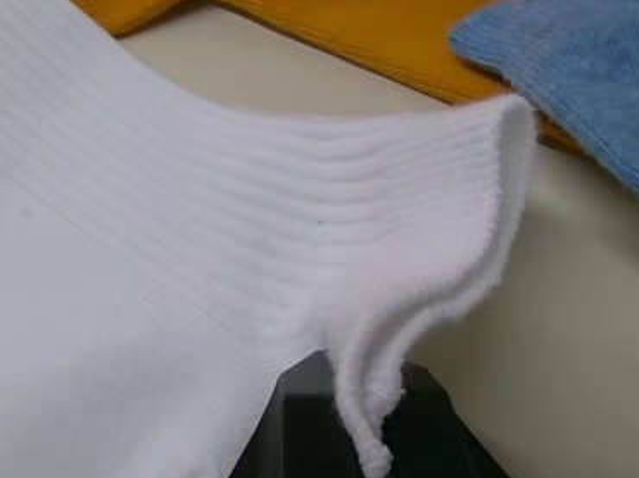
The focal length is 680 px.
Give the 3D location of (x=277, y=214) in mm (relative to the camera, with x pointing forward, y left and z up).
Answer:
(115, 7, 4)

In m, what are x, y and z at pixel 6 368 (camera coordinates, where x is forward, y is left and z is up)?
(0.111, 0.053, -0.022)

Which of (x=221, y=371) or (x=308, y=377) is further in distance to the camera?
(x=221, y=371)

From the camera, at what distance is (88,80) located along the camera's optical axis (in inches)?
5.53

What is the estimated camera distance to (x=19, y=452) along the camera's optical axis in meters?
0.103

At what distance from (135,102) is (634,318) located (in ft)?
0.325

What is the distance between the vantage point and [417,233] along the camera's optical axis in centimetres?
10.5

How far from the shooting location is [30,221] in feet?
0.417

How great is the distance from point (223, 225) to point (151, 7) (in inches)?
2.55

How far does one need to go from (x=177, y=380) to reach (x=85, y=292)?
0.026 m

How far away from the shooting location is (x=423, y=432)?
70mm

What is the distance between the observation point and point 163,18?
0.158 meters

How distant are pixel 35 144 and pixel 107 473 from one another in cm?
7.0

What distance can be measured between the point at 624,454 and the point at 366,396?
45mm

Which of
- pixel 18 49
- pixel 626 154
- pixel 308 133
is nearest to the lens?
pixel 626 154

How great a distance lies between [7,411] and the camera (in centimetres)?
10.6

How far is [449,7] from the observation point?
13.9 cm

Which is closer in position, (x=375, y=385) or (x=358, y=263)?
(x=375, y=385)

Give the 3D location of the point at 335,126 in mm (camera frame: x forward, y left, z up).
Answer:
(120, -3, 19)

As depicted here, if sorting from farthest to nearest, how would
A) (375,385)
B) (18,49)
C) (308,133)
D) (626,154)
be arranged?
(18,49) > (308,133) > (626,154) > (375,385)

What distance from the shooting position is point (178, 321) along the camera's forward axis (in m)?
0.110

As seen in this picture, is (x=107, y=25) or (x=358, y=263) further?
(x=107, y=25)
